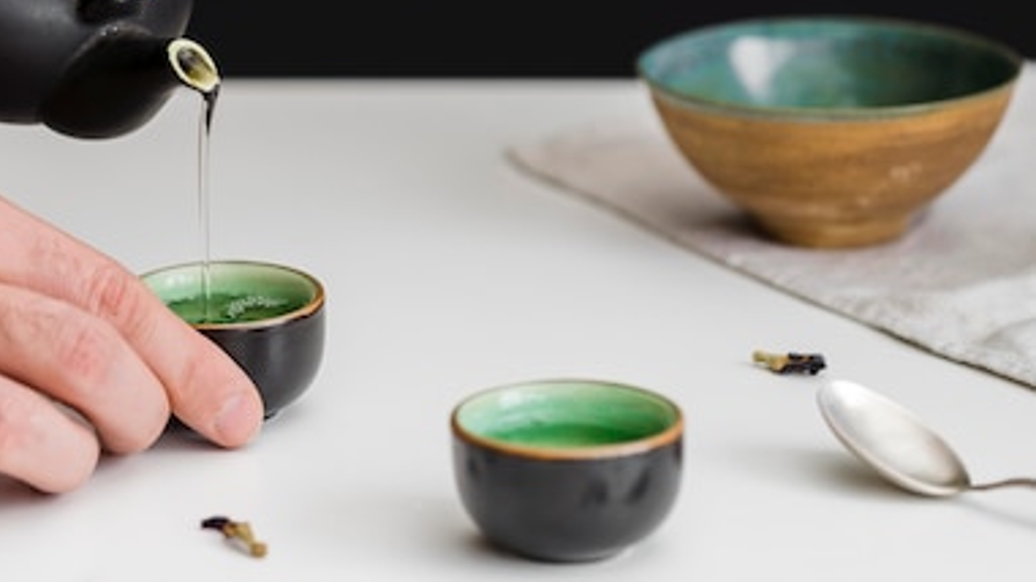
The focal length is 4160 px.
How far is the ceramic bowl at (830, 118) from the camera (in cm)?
145.0
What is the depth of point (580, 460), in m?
1.195
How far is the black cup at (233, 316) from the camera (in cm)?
133.0
